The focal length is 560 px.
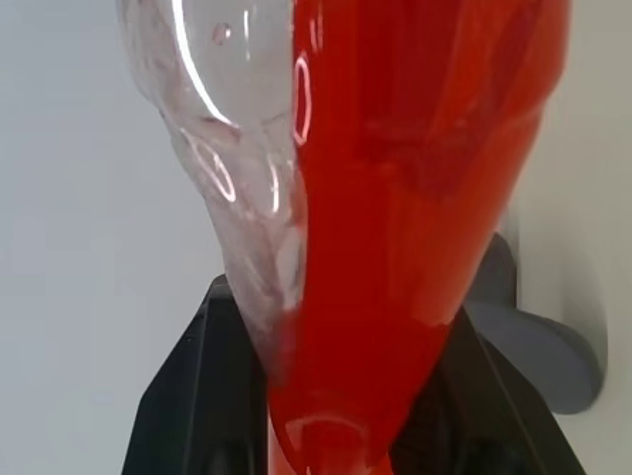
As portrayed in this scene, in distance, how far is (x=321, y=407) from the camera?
0.07 metres

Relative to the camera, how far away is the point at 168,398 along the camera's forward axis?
0.201 feet

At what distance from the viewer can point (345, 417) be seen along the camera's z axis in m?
0.07

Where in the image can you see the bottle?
(387, 171)

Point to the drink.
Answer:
(415, 142)

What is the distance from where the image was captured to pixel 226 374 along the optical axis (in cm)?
6.3

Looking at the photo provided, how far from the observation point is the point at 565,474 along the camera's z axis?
0.06 metres

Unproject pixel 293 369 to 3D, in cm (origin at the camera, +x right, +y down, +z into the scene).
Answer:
(-0.3, 1.5, 6.6)

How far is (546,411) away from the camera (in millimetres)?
67

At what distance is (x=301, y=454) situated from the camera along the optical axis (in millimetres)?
71

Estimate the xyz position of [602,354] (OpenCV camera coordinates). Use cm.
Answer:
(18.1, 7.4, 36.8)

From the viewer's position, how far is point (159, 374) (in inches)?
2.55

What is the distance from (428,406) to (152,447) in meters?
0.03
